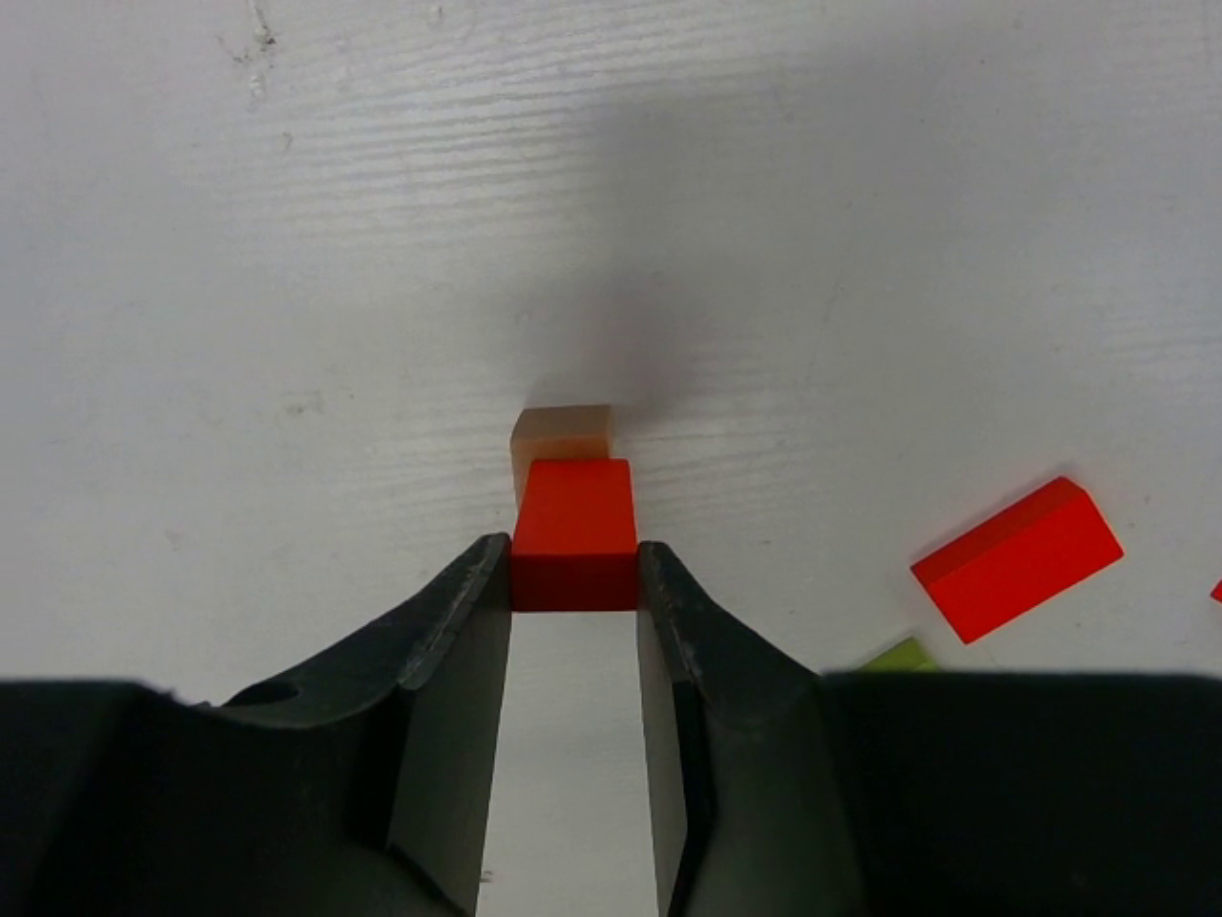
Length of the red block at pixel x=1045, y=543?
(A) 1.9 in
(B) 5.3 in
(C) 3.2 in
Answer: (A)
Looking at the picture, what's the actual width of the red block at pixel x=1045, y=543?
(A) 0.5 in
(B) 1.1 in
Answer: (B)
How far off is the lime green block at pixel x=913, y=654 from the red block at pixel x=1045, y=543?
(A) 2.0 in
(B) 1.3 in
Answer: (A)
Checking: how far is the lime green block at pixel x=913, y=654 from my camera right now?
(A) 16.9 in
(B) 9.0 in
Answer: (B)
